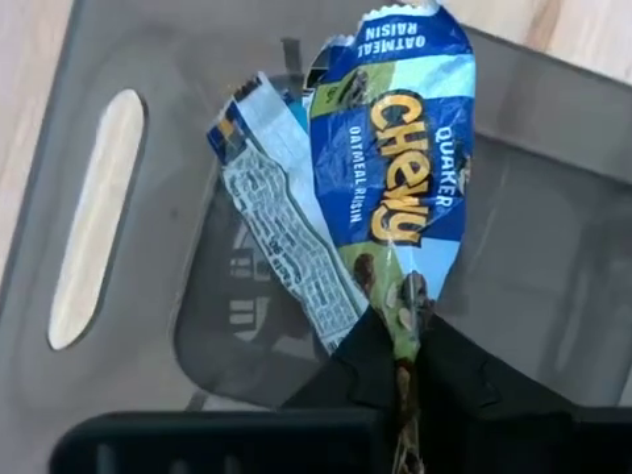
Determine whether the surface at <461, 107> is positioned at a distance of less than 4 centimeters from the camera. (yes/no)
No

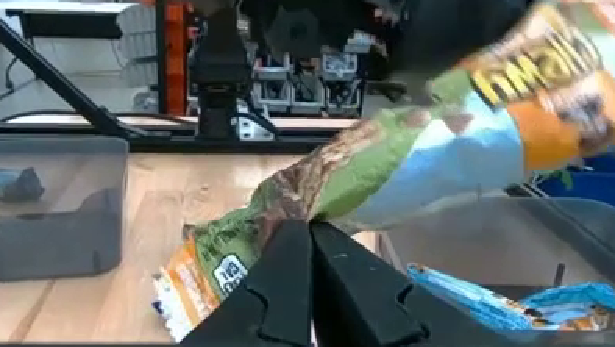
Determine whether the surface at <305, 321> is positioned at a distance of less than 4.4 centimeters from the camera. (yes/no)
No

